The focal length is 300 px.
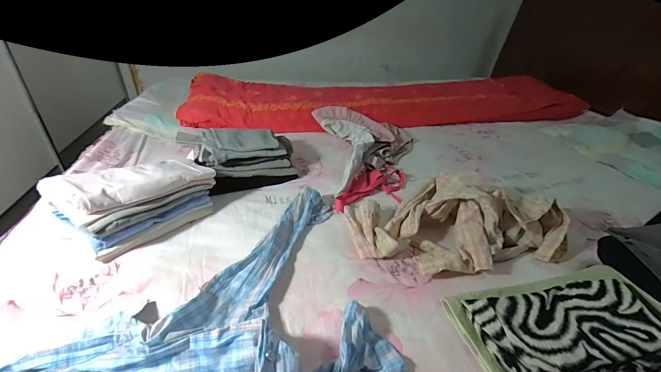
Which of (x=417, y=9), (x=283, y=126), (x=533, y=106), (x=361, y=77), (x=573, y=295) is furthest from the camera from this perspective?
(x=361, y=77)

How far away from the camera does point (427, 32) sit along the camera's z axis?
193.3cm

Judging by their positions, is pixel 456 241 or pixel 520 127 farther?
pixel 520 127

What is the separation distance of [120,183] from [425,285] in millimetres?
614

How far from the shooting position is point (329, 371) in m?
0.41

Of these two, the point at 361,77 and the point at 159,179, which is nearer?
the point at 159,179

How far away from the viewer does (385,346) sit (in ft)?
1.52

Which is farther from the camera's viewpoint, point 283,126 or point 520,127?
point 520,127

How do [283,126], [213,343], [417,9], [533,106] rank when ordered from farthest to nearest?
[417,9] → [533,106] → [283,126] → [213,343]

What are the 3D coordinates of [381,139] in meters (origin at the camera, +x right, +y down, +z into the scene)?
(0.178, -0.163, 1.061)

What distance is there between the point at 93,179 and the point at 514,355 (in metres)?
0.78

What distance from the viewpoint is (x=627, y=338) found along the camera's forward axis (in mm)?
450

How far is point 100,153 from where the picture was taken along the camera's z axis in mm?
816

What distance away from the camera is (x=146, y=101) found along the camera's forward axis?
1128 millimetres

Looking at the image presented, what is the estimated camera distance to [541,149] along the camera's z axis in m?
1.30

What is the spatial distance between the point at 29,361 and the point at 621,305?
2.835ft

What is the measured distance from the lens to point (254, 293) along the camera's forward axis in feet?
1.75

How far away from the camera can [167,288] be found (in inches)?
20.50

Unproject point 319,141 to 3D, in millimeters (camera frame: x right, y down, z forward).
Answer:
(-40, -158, 1083)

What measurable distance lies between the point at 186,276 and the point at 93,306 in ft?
0.45

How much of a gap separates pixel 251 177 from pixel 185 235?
0.25 metres

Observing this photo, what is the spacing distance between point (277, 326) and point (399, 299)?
217mm

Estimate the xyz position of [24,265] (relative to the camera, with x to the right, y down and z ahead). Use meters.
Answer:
(-0.527, 0.137, 0.524)
